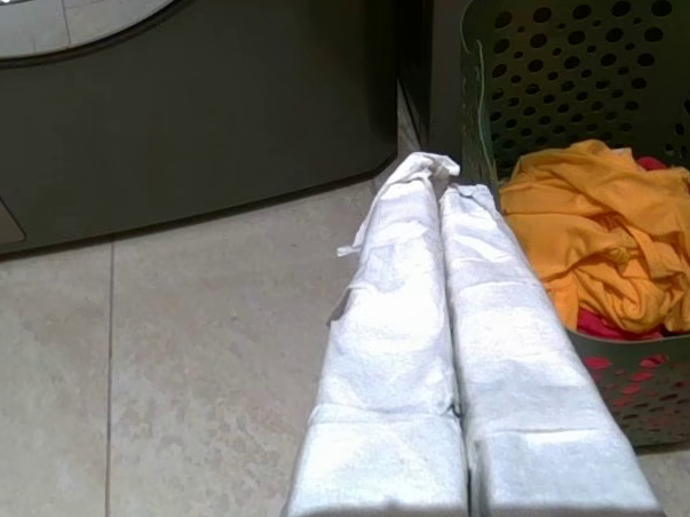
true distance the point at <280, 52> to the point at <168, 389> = 14.9 inches.
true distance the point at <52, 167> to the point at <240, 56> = 9.5 inches.
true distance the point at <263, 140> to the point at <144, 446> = 14.0 inches.
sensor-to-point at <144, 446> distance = 30.8 inches.
